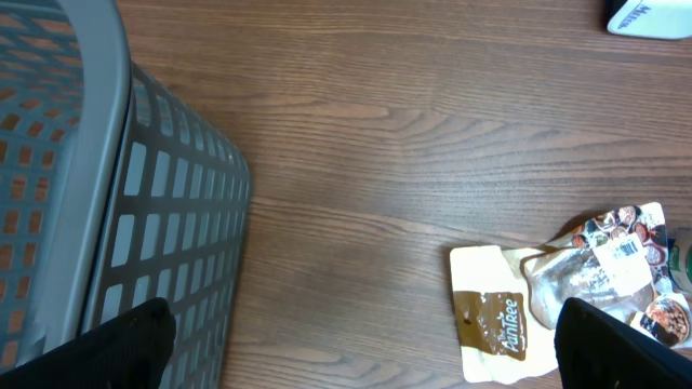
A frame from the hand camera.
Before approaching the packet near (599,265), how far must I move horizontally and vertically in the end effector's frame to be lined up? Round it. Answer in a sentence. In the tool frame, pointing the fingers straight at the packet near (599,265) calls for a shift of 24 cm to the right and 13 cm down.
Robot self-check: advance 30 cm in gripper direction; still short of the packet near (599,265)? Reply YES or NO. NO
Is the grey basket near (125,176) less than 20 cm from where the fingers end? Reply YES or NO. YES
